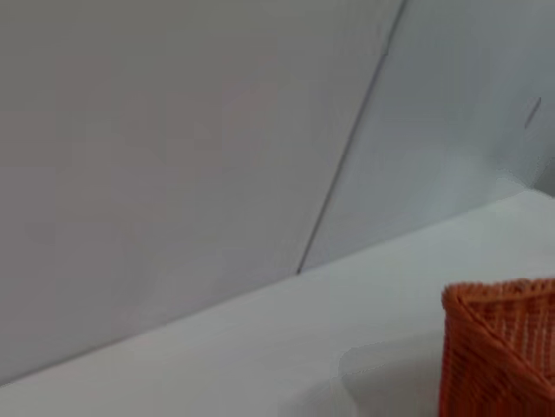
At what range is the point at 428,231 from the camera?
61.7cm

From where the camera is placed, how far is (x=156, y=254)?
31.3 centimetres

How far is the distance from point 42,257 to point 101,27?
0.372 ft

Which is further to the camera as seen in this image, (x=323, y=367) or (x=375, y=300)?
(x=375, y=300)

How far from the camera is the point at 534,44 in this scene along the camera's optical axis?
0.560 m

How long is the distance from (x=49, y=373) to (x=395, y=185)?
33.0 cm

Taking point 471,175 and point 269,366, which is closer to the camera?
point 269,366

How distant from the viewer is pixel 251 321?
15.21 inches

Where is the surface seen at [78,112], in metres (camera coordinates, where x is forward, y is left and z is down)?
(0.230, 0.083, -0.042)

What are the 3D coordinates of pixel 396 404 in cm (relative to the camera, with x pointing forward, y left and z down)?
(35.4, -8.3, 12.9)

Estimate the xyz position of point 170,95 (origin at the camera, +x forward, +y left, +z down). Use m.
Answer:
(0.258, 0.049, -0.056)

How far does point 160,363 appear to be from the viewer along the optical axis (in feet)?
1.080

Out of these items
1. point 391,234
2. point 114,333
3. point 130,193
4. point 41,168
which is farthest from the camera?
point 391,234

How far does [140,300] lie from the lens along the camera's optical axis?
326mm

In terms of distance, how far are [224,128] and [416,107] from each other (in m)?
0.211

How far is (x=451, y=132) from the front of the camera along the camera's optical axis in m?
0.520

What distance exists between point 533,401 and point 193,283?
0.685 ft

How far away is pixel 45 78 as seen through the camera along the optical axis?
0.699 ft

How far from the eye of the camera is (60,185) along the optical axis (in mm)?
242

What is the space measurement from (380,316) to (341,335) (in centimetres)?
5.2

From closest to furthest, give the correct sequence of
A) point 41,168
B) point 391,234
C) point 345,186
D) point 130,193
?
1. point 41,168
2. point 130,193
3. point 345,186
4. point 391,234

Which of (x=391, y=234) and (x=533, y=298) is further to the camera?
(x=391, y=234)

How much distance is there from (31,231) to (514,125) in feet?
1.887
